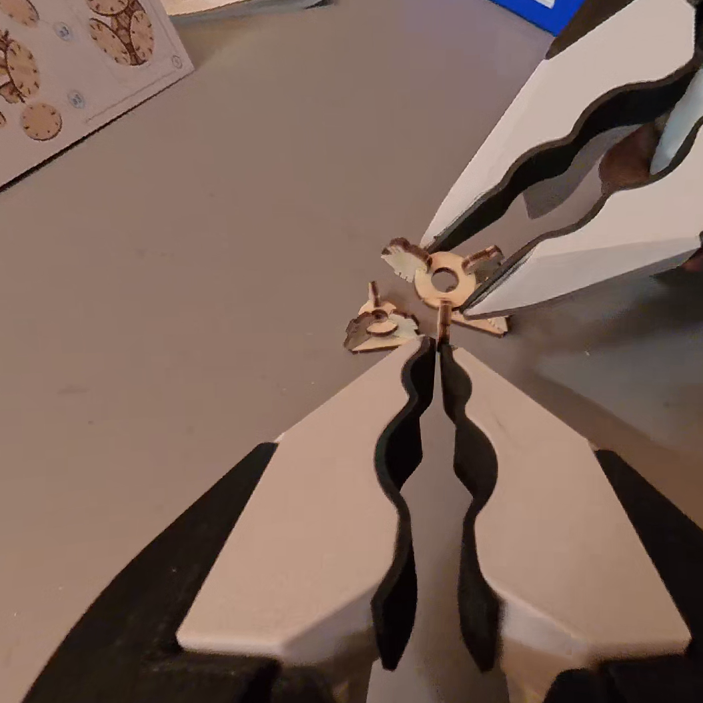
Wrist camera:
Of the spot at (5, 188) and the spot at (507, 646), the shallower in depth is the spot at (507, 646).
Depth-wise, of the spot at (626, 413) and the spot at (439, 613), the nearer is the spot at (439, 613).
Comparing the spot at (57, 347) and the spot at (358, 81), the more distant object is the spot at (358, 81).
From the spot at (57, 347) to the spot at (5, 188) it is 103 mm.
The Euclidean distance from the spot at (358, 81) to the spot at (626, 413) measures 265 mm.
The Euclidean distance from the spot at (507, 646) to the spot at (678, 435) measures 174 mm.
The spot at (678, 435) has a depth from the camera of 197 mm.
